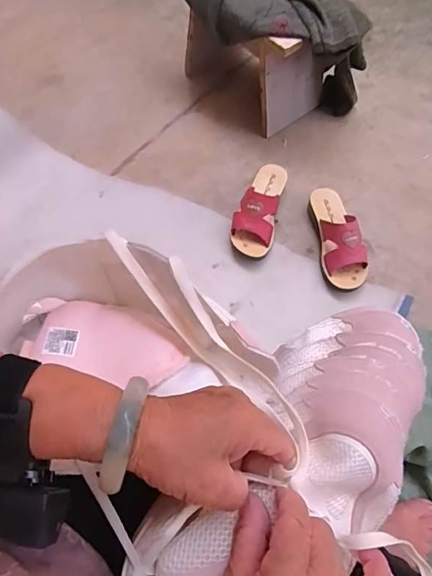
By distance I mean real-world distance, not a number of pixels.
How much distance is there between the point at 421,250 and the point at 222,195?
413 millimetres

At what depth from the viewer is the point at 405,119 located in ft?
3.48

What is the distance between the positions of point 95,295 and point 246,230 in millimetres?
548

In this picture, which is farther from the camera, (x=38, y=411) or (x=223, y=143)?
(x=223, y=143)

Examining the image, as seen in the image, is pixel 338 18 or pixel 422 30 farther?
pixel 422 30

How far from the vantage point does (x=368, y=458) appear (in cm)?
29.0

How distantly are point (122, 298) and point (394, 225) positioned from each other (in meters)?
0.72

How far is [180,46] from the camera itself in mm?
1177

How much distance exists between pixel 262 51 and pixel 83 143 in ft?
1.45

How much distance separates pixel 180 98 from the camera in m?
1.10

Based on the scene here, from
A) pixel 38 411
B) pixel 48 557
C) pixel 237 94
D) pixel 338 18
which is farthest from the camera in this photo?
pixel 237 94

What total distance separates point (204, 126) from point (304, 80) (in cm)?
23.8

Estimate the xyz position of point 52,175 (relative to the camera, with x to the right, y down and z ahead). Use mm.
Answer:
(-369, -250, 983)

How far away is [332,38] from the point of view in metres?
0.83

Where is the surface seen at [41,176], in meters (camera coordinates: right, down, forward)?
(-0.394, -0.249, 0.982)

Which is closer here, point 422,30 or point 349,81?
point 349,81

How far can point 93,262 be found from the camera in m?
0.34

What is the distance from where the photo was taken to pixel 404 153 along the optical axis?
100.3 cm

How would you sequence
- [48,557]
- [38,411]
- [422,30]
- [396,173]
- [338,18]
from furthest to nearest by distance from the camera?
[422,30] > [396,173] > [338,18] > [48,557] > [38,411]

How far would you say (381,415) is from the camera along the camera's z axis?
12.10 inches

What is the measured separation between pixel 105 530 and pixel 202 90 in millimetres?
1056

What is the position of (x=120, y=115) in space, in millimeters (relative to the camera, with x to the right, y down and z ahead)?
(-231, -412, 1070)

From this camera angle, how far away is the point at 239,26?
868 mm
